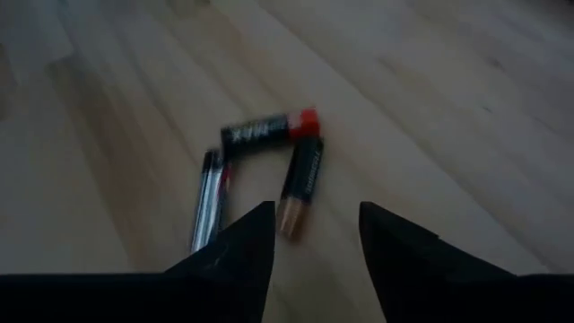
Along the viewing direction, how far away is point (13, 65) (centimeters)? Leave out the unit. 20.3
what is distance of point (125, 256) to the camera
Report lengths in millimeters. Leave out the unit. 138
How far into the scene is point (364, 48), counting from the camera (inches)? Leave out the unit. 6.7
